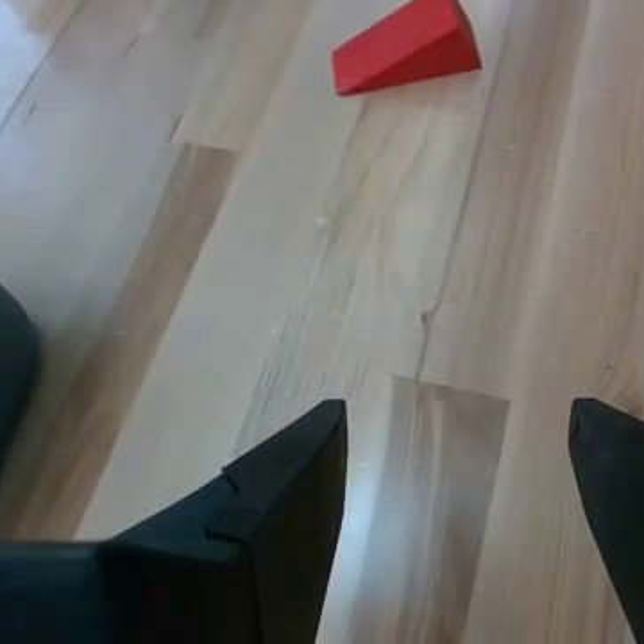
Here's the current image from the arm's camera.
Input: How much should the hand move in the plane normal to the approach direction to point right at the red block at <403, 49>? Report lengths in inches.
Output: It's 0.4 in to the left and 3.3 in up in the gripper's frame.
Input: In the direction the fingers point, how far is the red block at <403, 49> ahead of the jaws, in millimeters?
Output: About 177 mm, forward only.
